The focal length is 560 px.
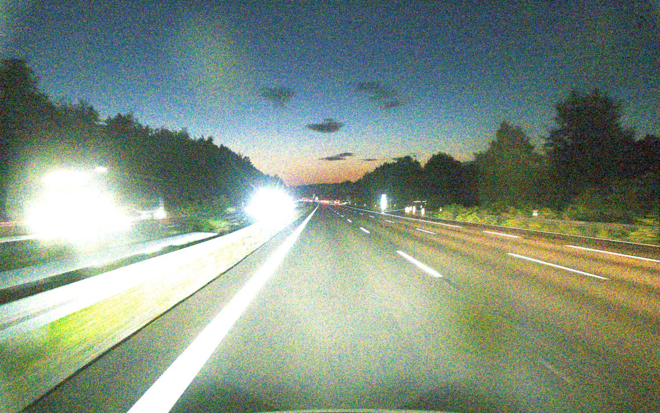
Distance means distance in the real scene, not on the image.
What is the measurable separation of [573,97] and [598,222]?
37.8 ft

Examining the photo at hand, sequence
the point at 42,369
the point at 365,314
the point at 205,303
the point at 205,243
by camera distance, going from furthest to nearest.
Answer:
the point at 205,243 > the point at 205,303 > the point at 365,314 > the point at 42,369

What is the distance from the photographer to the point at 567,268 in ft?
46.8

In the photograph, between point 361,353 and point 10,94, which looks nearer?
point 361,353

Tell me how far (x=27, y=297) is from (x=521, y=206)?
5039 centimetres

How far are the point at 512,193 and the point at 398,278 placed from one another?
4731 cm

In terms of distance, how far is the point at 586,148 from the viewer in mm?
42133

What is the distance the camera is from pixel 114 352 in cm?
602

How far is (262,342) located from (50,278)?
2.33 m

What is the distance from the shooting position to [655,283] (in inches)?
458

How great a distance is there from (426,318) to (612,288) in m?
5.21

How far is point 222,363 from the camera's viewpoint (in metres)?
5.66

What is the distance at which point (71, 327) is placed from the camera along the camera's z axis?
6269 mm

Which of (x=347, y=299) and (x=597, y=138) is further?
(x=597, y=138)

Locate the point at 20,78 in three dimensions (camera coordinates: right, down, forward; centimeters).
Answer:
(-2802, -1050, 4932)

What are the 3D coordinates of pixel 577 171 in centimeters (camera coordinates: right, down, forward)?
(1865, -232, 4280)

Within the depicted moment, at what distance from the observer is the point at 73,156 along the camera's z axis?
59971mm

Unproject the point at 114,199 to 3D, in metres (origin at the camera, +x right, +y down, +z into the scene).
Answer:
(-15.64, -0.26, 39.40)

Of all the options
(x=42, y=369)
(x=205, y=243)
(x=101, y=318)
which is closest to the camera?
(x=42, y=369)

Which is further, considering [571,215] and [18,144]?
[18,144]

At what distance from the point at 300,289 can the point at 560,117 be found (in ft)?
128

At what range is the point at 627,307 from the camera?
8.76 metres

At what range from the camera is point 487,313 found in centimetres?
825
